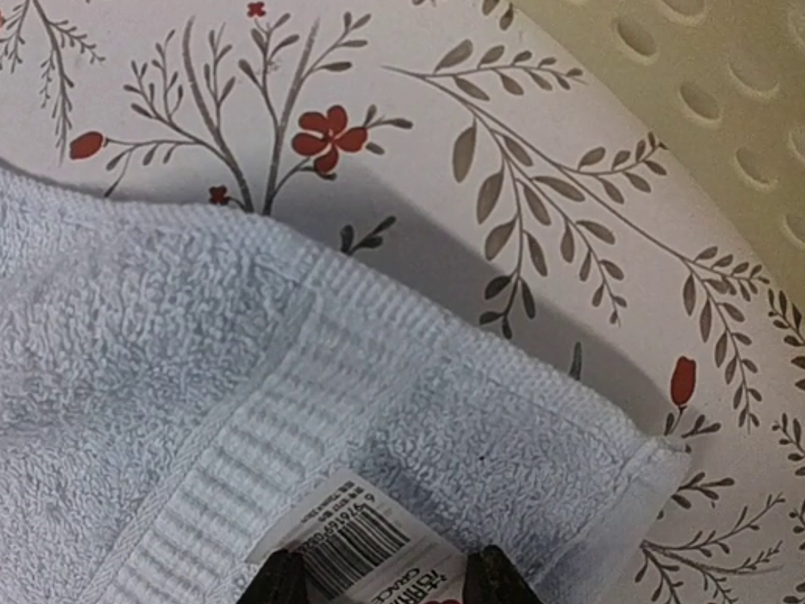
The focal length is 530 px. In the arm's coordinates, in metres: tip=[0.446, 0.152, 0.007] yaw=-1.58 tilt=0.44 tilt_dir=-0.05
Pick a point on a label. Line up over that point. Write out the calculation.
Label: pixel (384, 576)
Spot straight below the gripper: (385, 571)
Gap right in the image ≈ 0.000 m
Gap up in the image ≈ 0.000 m
Image right, in the arm's axes = (cos(yaw), sin(yaw)) = (cos(-1.58), sin(-1.58)) = (-0.009, -1.000)
Image up, in the arm's axes = (-sin(yaw), cos(yaw)) = (1.000, -0.009)
Move = gap right × image right + gap up × image up = 0.000 × (-0.009, -1.000) + 0.000 × (1.000, -0.009) = (0.000, 0.000) m
Goal = tip + move = (0.446, 0.152) + (0.000, 0.000) = (0.446, 0.152) m
Distance to move = √(0.000² + 0.000²) = 0.000 m
Lined up to begin with (within 0.02 m)? 0.000 < 0.02, so yes
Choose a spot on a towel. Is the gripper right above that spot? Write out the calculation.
Towel: pixel (117, 384)
Spot straight below the gripper: (385, 571)
Gap right in the image ≈ -0.049 m
Gap up in the image ≈ 0.037 m
Image right, in the arm's axes = (cos(yaw), sin(yaw)) = (cos(-1.58), sin(-1.58)) = (-0.009, -1.000)
Image up, in the arm's axes = (-sin(yaw), cos(yaw)) = (1.000, -0.009)
Move = gap right × image right + gap up × image up = -0.049 × (-0.009, -1.000) + 0.037 × (1.000, -0.009) = (0.037, 0.049) m
Goal = tip + move = (0.446, 0.152) + (0.037, 0.049) = (0.483, 0.201) m
Distance to move = √(0.037² + 0.049²) = 0.061 m
Lined up (within 0.02 m)? 0.061 ≥ 0.02, so no
